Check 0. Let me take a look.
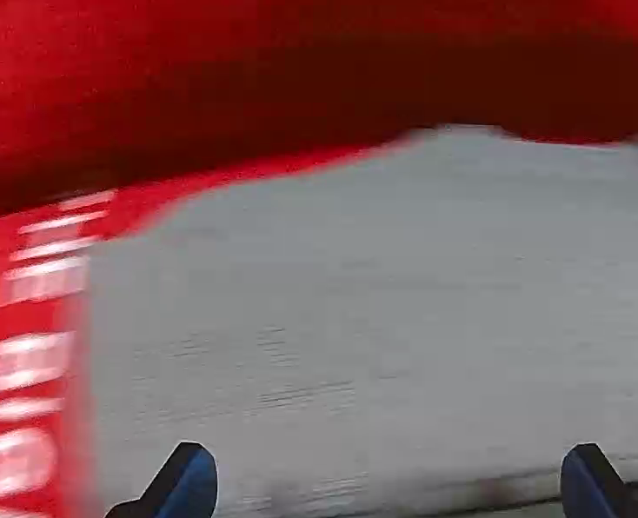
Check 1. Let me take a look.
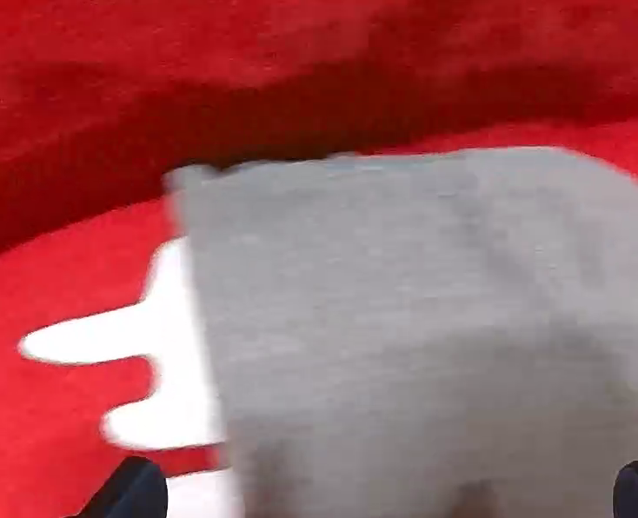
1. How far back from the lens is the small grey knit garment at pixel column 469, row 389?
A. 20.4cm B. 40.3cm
A. 20.4cm
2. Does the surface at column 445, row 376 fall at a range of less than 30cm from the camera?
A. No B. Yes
B. Yes
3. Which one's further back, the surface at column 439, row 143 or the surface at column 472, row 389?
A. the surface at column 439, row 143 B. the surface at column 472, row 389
A. the surface at column 439, row 143
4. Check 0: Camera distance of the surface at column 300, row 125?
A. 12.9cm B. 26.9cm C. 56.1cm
B. 26.9cm
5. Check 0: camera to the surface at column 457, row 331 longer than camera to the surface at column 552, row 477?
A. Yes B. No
A. Yes
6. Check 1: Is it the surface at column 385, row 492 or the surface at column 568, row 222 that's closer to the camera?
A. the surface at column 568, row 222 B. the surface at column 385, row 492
B. the surface at column 385, row 492
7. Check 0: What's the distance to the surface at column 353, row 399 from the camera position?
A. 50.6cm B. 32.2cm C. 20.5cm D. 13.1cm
C. 20.5cm
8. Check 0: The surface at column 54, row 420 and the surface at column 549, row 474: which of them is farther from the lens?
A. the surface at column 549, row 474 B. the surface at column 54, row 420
B. the surface at column 54, row 420
